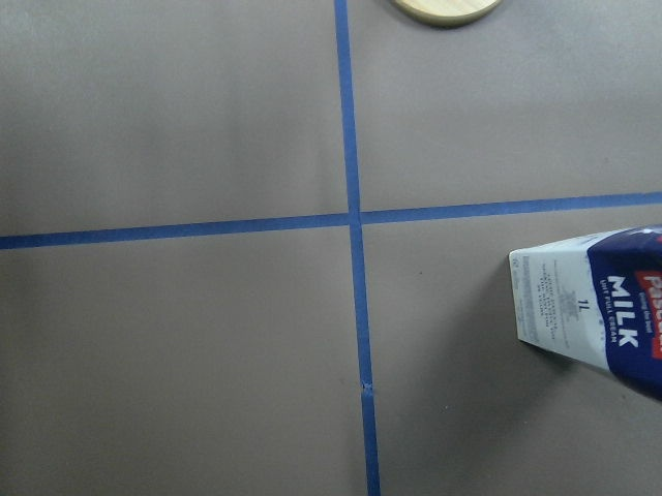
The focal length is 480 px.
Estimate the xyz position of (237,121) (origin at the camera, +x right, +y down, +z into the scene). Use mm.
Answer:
(-77, -106, 392)

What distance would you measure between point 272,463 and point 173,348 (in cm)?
12.1

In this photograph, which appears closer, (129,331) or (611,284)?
(611,284)

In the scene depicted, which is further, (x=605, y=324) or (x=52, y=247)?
(x=52, y=247)

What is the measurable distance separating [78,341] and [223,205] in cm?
15.7

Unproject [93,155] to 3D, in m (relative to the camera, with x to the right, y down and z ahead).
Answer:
(-0.191, -0.077, 0.385)

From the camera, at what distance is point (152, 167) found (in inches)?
15.25

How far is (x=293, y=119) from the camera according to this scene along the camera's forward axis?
1.293 ft

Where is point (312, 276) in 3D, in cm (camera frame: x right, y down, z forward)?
(-1.5, 2.1, 39.1)

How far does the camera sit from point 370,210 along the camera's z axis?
395mm

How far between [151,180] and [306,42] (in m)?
0.169

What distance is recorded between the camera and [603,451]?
397 millimetres

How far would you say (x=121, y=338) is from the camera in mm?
381

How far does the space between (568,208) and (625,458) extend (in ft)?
0.701

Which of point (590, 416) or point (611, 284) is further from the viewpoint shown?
point (590, 416)

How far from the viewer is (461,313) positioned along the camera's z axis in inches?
15.58

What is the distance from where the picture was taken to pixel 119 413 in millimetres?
379

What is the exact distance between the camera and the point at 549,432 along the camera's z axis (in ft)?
1.298

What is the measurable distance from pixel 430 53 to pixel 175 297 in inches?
11.41

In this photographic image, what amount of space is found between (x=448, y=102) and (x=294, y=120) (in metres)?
0.129

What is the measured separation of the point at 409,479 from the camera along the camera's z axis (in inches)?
15.31
